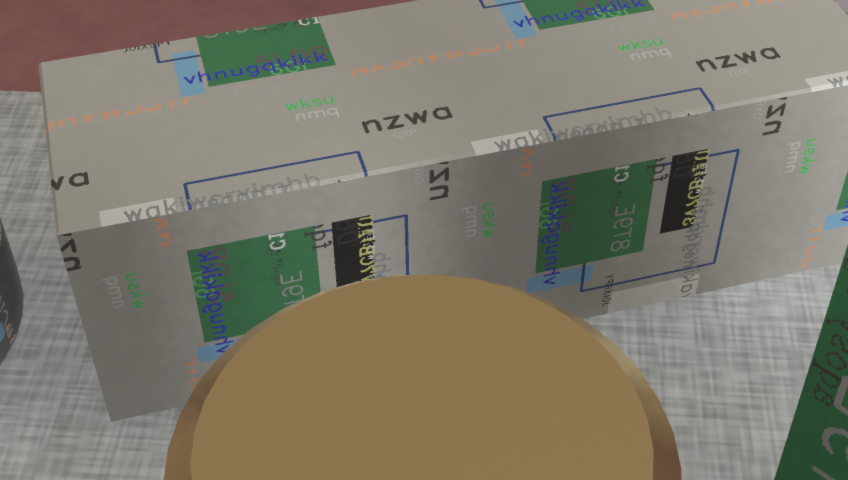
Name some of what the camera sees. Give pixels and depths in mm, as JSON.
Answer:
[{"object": "box", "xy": [440, 164], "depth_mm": 291}]

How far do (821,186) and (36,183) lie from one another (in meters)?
0.225

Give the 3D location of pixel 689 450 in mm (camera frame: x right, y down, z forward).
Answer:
(65, 51, 313)

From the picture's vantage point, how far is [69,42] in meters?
1.880

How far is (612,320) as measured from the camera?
0.344 metres

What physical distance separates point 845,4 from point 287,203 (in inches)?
44.57

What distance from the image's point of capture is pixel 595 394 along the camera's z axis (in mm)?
167

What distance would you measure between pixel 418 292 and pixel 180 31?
5.848 ft

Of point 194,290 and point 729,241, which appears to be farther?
point 729,241

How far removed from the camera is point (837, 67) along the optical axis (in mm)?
313

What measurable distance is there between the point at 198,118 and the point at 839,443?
172mm

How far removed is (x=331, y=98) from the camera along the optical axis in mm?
306

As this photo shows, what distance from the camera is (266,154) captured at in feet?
0.956

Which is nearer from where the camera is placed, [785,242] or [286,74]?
[286,74]

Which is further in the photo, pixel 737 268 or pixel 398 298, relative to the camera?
pixel 737 268

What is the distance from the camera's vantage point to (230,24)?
6.264 feet

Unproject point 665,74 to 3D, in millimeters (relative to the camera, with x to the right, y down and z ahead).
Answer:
(58, -40, 311)

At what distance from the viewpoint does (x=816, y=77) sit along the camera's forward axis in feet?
1.017
